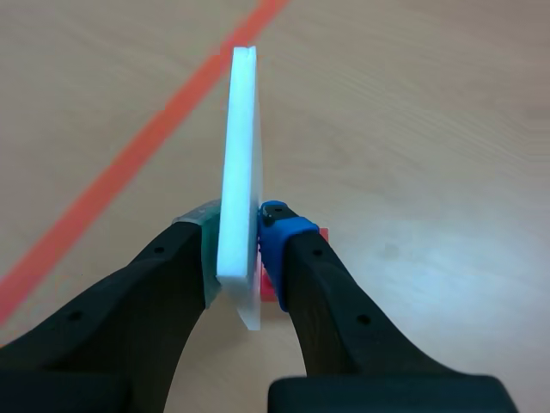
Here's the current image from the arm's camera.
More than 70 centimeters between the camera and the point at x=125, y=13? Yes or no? No
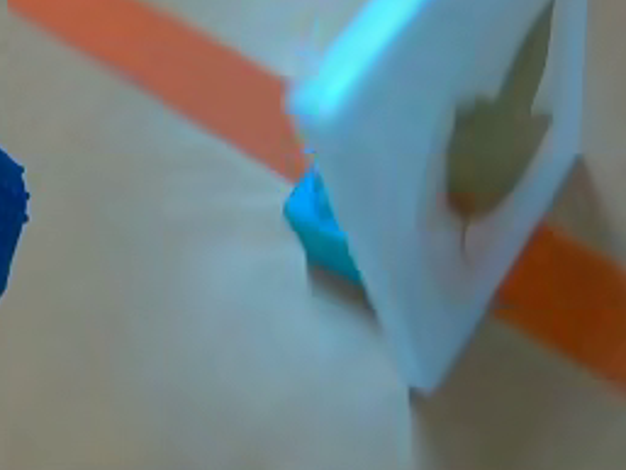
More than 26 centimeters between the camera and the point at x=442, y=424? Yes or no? No
